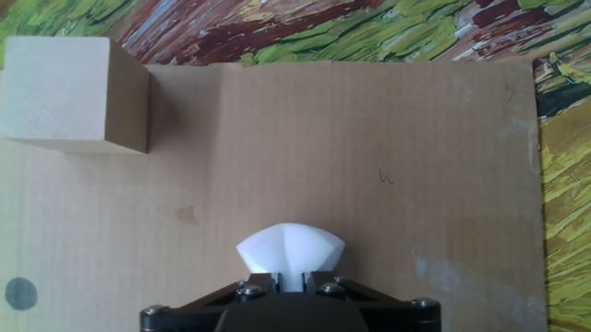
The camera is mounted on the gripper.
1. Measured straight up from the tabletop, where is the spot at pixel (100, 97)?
Approximately 6.2 centimeters.
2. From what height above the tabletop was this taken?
Approximately 28.4 centimeters.
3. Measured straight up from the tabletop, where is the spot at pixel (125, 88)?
Approximately 3.8 centimeters.
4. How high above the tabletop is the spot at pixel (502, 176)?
Approximately 0.0 centimeters.
